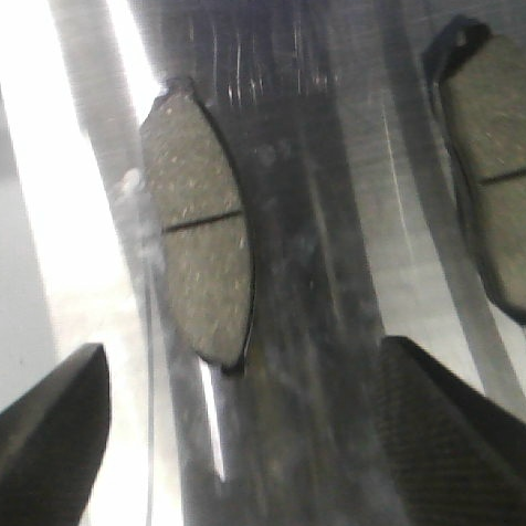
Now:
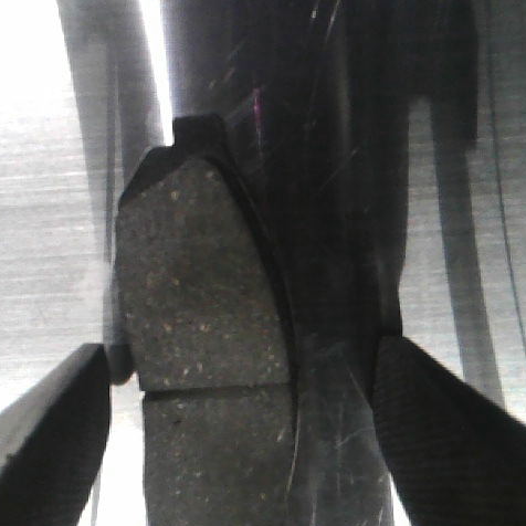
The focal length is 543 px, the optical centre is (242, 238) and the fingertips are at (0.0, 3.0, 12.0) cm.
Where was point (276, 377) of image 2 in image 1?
[234, 206]
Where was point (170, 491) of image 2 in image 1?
[183, 289]
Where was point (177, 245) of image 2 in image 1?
[172, 138]
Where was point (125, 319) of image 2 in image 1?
[148, 186]
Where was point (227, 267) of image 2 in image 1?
[200, 147]
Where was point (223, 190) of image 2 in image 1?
[194, 104]
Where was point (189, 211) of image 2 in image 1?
[177, 118]
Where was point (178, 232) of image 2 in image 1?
[172, 131]
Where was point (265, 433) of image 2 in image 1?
[233, 243]
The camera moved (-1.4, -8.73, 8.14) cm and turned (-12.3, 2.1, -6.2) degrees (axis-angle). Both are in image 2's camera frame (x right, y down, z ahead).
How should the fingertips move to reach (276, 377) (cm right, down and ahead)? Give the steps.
In image 1: (234, 206)
Lens distortion: small
Without the rotation = (234, 206) rotated by (12.3, -2.1, 6.2) degrees = (223, 84)
Parallax in y = 84 − 377 = -293 px
Pixels from centre = 84 − 238 = -154 px
Depth = (focal length × move down − pixels from centre × move ahead) / parallax = (543 × (-8.73) − (-154) × 8.14) / (-293) = (-4740.39 − (-1253.56)) / (-293) = -3486.83 / (-293) = 11.9 cm
Right of the camera = (x − centre x) × depth / focal length = (276 − 242) × 11.9 / 543 = 0.7 cm
Down from the camera = (y − centre y) × depth / focal length = (377 − 238) × 11.9 / 543 = 3.0 cm
From the fingertips = (right, down, depth) − fingertips = (0.7, 3.0, 11.9) − (0.0, 3.0, 12.0) = (0.7, 0.0, -0.1) cm
Would the fingertips close on that exact spot? yes
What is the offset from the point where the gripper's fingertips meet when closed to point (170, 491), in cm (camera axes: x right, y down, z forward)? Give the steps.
In image 1: (183, 289)
Lens distortion: small
Without the rotation = (183, 289) rotated by (12.3, -2.1, 6.2) degrees = (164, 164)
Parallax in y = 164 − 491 = -327 px
Pixels from centre = 164 − 238 = -74 px
Depth = (focal length × move down − pixels from centre × move ahead) / parallax = (543 × (-8.73) − (-74) × 8.14) / (-327) = (-4740.39 − (-602.36)) / (-327) = -4138.03 / (-327) = 12.7 cm
Right of the camera = (x − centre x) × depth / focal length = (170 − 242) × 12.7 / 543 = -1.7 cm
Down from the camera = (y − centre y) × depth / focal length = (491 − 238) × 12.7 / 543 = 5.9 cm
From the fingertips = (right, down, depth) − fingertips = (-1.7, 5.9, 12.7) − (0.0, 3.0, 12.0) = (-1.7, 2.9, 0.7) cm
Would the fingertips close on that exact spot? no
